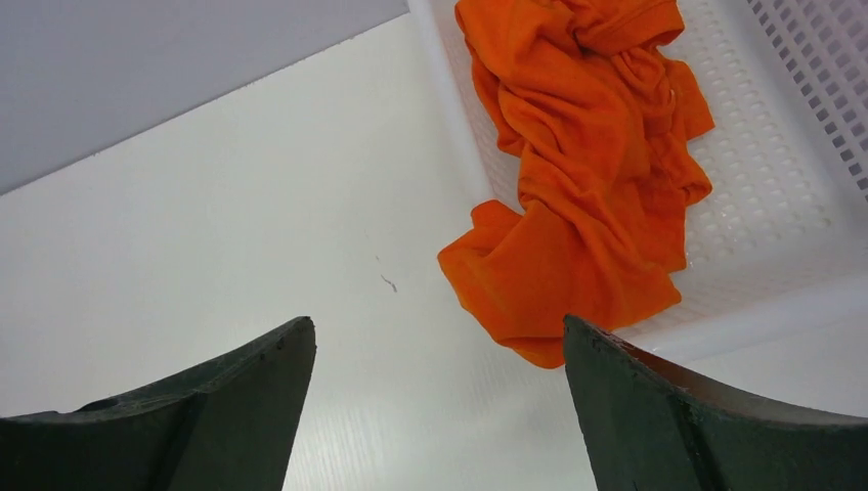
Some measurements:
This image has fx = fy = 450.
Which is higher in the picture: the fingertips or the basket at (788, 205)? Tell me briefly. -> The basket at (788, 205) is higher in the picture.
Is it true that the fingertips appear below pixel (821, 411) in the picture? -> No.
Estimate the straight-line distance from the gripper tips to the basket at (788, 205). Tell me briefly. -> Looks like 289 mm.
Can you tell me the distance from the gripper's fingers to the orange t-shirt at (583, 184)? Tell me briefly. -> Approximately 145 mm.
